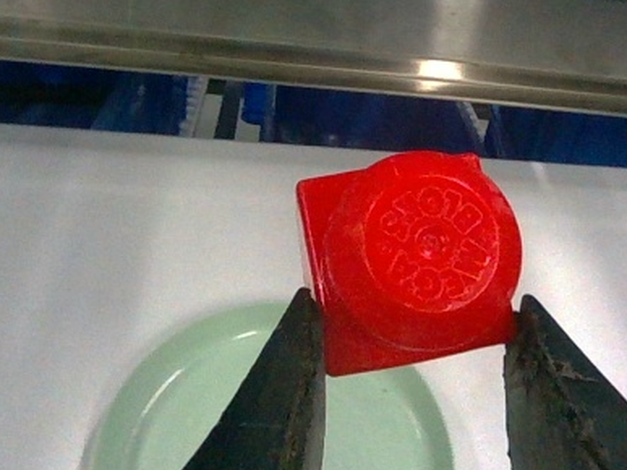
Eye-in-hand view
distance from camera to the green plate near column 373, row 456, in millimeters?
Close to 351 mm.

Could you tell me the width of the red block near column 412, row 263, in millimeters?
Roughly 32 mm.

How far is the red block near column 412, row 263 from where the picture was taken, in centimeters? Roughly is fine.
Depth: 9 cm.

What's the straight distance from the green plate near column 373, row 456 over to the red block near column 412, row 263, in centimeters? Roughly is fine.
About 30 cm.

